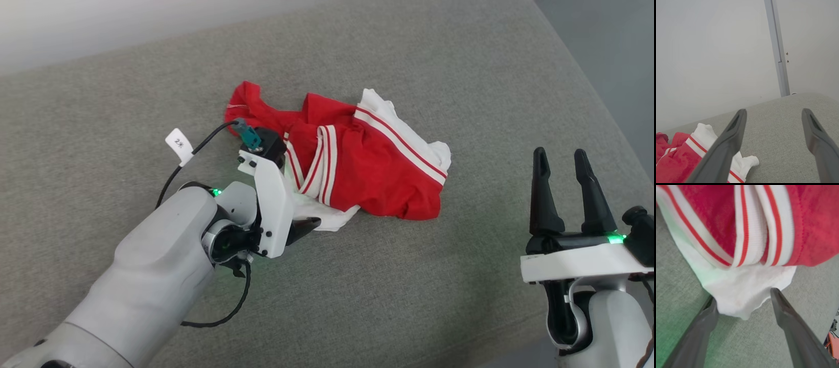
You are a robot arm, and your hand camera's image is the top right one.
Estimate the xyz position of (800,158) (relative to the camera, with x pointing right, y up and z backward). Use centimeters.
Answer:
(9.4, -12.1, -23.2)

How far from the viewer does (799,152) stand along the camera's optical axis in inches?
9.58

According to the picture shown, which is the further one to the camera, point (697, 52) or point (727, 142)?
point (697, 52)

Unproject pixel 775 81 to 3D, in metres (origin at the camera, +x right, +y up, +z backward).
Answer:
(0.135, 0.048, -0.647)

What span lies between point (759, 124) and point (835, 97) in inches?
24.54

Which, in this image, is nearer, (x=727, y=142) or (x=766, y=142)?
(x=727, y=142)

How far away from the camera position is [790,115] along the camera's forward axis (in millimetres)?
357

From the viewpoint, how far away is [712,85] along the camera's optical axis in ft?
2.02

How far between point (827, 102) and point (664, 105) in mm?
630

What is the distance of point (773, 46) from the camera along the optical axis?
59.1cm

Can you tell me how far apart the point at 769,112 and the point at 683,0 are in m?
0.48

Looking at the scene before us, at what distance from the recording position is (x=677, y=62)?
0.56m

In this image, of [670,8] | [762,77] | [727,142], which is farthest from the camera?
[762,77]

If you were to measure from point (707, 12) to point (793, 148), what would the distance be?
530 millimetres

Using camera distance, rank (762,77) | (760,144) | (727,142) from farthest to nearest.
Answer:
(762,77), (760,144), (727,142)

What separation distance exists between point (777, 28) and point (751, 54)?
16.2 centimetres

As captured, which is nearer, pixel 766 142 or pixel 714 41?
pixel 766 142

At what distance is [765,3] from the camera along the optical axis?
1.734 feet

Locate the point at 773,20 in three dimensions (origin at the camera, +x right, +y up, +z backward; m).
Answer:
(0.108, 0.302, -0.556)

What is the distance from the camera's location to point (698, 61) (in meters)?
0.57

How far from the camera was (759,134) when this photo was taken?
32.1 cm

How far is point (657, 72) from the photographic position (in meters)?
0.56

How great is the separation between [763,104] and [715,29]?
33.9 cm
